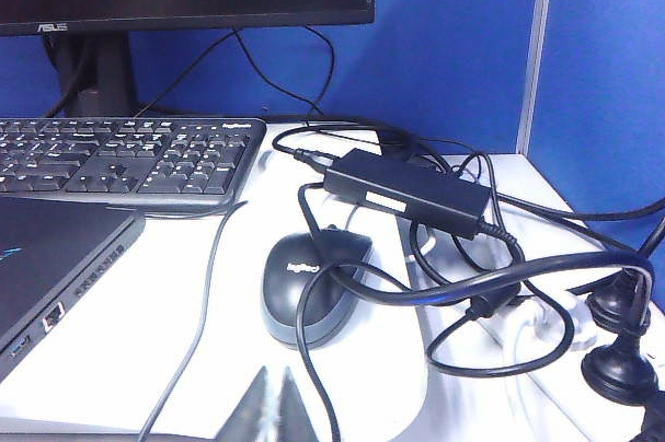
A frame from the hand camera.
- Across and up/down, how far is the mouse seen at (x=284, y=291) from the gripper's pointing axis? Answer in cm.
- 1.4 centimeters left / 11.5 centimeters down.
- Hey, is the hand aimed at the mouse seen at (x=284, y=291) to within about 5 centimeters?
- Nope.
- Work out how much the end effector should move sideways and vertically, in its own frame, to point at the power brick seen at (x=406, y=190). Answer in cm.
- 7.3 centimeters right / 13.9 centimeters down.
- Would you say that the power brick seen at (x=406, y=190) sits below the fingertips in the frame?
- Nope.
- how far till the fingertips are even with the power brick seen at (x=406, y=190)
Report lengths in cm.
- 27.9 centimeters.
